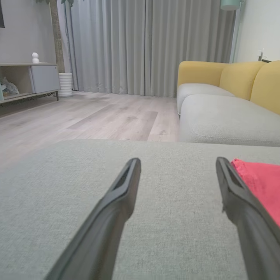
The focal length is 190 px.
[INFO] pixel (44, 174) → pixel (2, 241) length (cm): 14.5
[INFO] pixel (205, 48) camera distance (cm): 331.3
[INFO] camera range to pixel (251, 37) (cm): 232.4
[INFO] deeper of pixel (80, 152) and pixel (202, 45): pixel (202, 45)
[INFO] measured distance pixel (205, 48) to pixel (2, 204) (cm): 374.3
